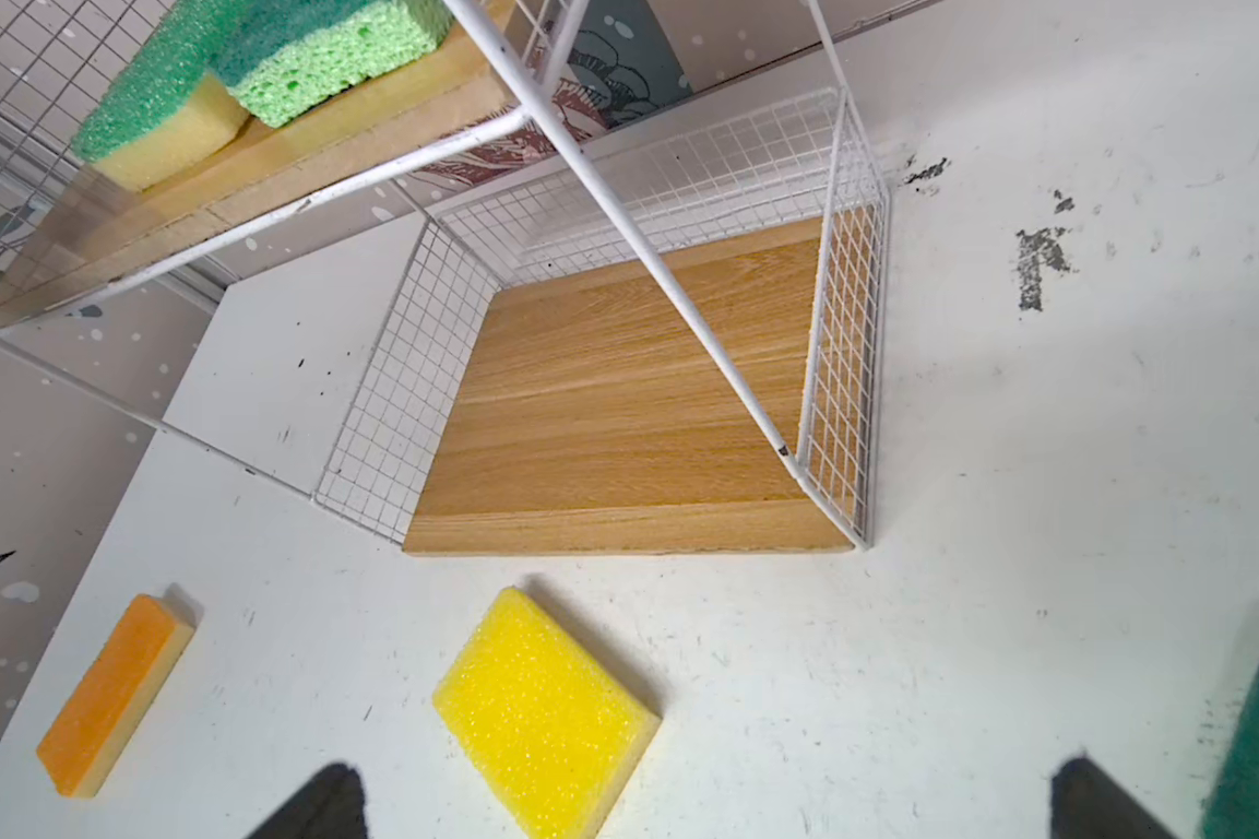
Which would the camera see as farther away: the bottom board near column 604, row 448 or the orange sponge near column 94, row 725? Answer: The orange sponge.
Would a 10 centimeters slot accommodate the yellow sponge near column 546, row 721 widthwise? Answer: Yes.
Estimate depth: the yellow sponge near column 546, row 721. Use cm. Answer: 34.6 centimeters.
